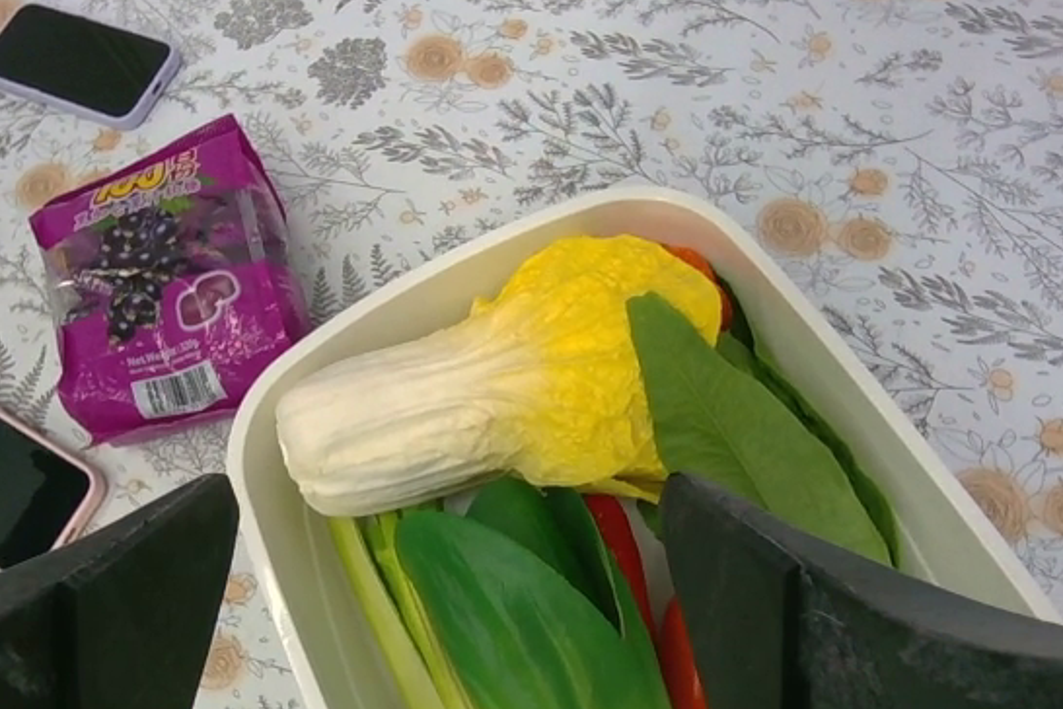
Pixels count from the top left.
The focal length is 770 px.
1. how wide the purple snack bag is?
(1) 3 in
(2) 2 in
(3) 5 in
(3) 5 in
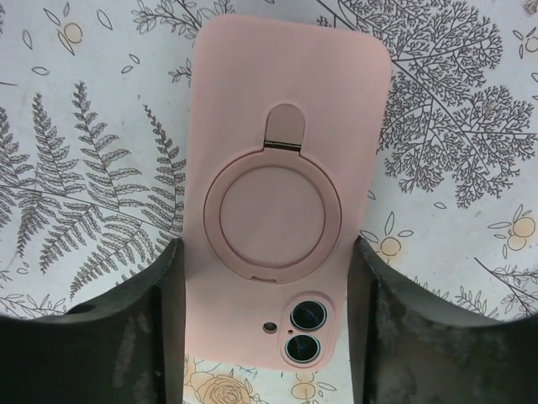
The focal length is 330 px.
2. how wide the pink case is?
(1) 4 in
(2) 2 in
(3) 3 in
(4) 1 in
(3) 3 in
